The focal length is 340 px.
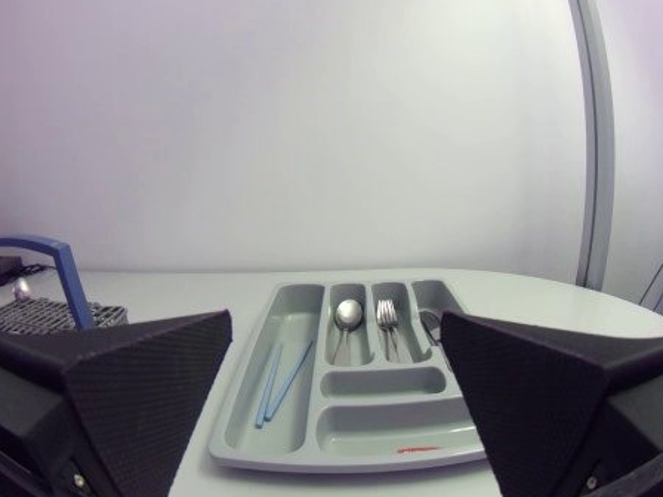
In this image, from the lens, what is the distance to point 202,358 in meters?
0.081

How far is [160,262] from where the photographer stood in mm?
826

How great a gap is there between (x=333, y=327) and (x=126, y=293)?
1.639 feet

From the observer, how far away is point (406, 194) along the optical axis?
2.521 feet

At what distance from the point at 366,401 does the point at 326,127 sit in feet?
1.995

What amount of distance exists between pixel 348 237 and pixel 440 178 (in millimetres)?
261

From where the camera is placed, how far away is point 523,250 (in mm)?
798

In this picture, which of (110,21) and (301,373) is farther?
(110,21)

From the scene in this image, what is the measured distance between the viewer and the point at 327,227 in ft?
2.599

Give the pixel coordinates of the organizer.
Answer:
[311,391]

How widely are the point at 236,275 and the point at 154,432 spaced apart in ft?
2.468

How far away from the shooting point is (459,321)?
3.46 inches

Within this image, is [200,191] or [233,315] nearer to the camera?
[233,315]

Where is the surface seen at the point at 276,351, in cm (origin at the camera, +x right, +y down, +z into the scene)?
(-7.8, 14.5, 45.6)

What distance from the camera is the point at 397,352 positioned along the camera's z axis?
43.2 centimetres

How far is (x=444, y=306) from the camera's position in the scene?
513 millimetres

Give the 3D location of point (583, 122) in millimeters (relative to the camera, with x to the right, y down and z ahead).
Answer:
(706, -347, 698)

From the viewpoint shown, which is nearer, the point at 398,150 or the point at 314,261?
the point at 398,150
